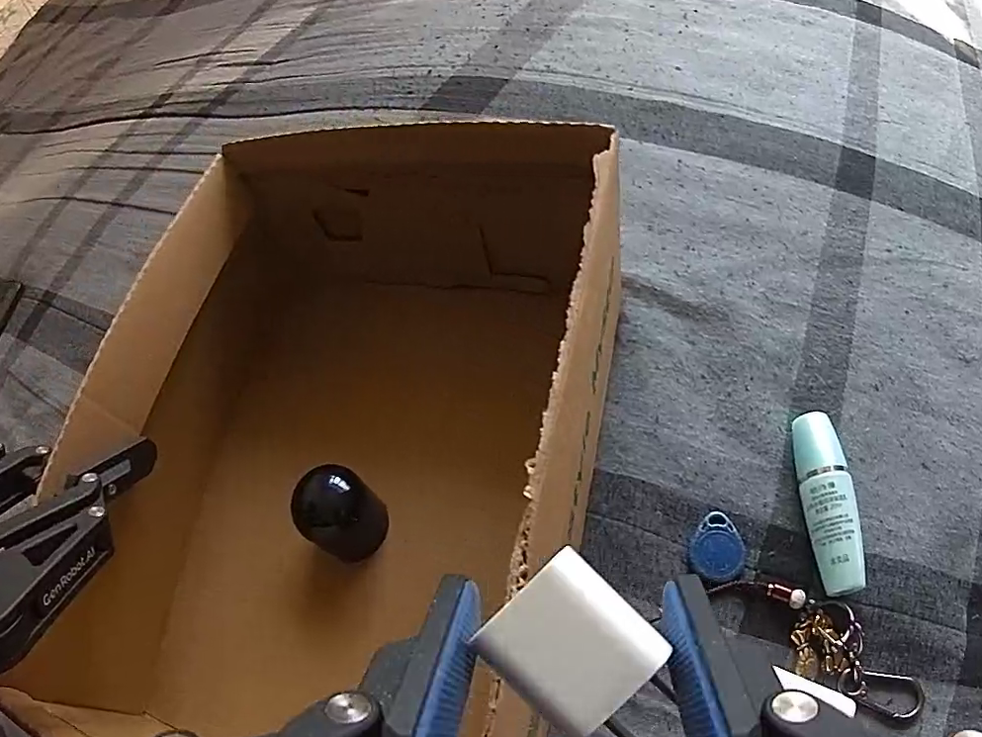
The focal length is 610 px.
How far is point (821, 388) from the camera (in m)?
0.300
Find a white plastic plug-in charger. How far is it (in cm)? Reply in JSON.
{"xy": [570, 644], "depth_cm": 9.9}
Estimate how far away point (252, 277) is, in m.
0.309
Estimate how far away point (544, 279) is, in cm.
32.6
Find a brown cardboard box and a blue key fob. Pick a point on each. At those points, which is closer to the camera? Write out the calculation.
Brown cardboard box: at (399, 300), depth ≈ 33.9 cm
Blue key fob: at (718, 554), depth ≈ 26.5 cm
Compare the depths: 26.5 < 33.9
Closer to the camera: blue key fob
